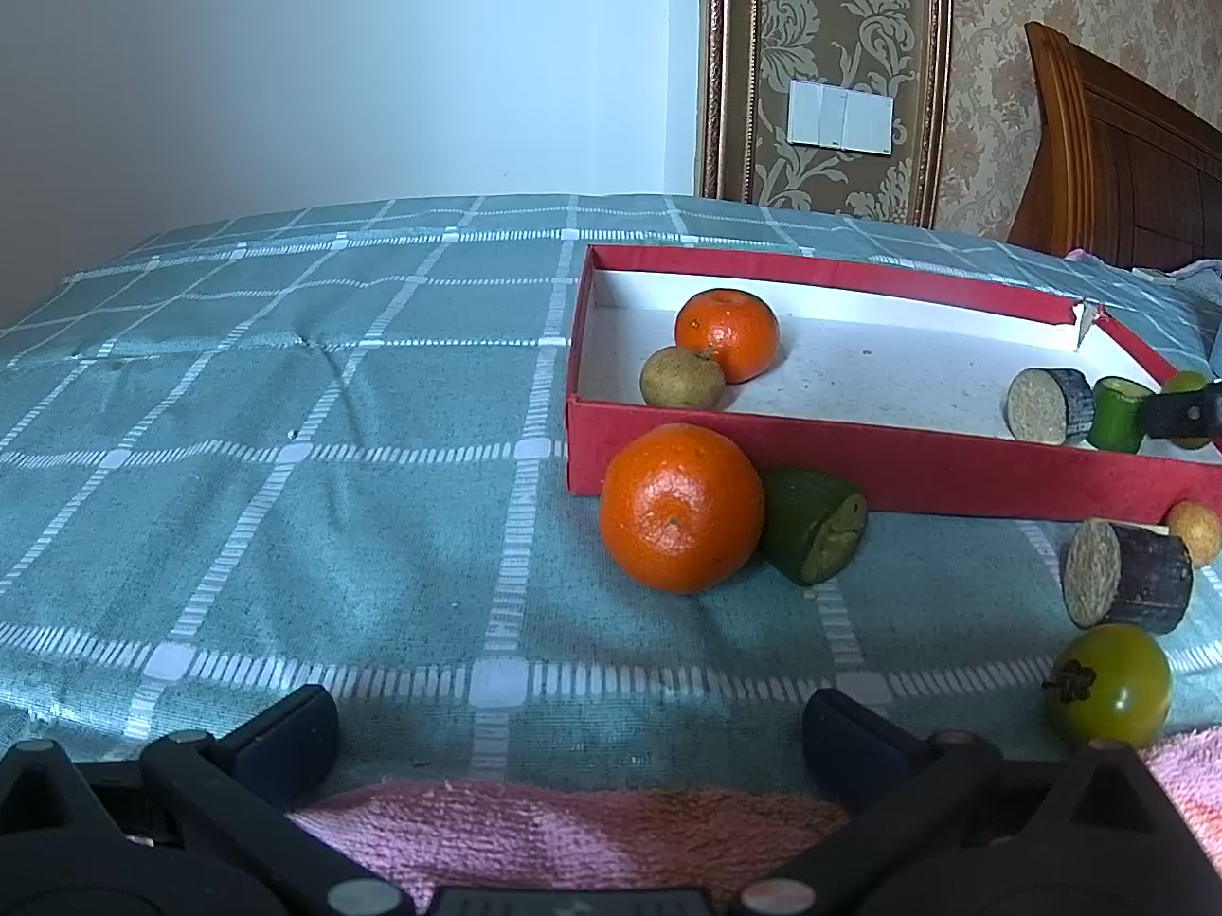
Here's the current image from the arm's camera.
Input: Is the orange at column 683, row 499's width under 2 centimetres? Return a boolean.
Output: false
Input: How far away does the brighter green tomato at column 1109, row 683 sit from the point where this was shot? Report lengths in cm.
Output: Close to 12.3 centimetres.
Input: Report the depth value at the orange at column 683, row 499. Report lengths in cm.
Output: Approximately 17.0 centimetres.
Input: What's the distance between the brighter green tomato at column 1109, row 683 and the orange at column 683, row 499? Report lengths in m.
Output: Approximately 0.115 metres.
